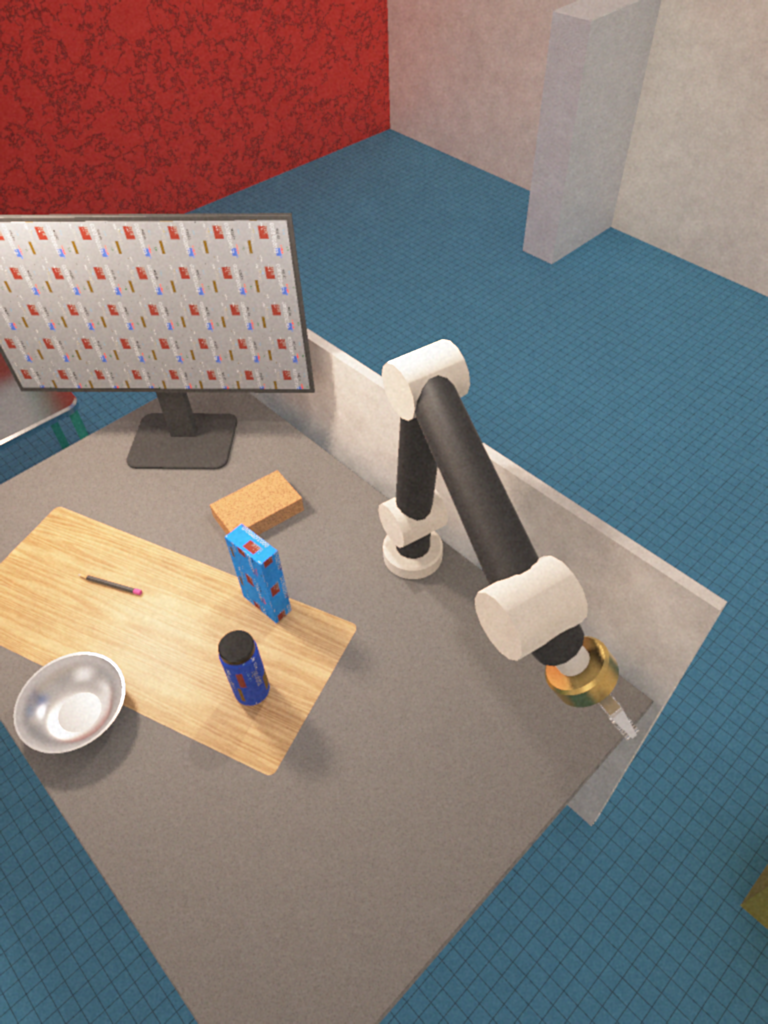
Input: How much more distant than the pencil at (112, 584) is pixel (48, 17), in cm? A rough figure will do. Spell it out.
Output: one hundred fifty-one centimetres
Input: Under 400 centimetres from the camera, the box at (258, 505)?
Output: yes
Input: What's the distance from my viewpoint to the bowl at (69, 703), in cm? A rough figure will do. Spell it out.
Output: one hundred twenty-one centimetres
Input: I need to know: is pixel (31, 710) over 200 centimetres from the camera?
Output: no
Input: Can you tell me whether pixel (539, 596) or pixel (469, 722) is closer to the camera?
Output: pixel (539, 596)
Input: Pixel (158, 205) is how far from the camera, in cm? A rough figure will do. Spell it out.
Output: three hundred sixty-one centimetres
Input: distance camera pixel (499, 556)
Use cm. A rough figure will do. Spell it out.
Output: eighty-three centimetres
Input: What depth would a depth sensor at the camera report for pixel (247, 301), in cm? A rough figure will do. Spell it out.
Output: one hundred thirty-three centimetres
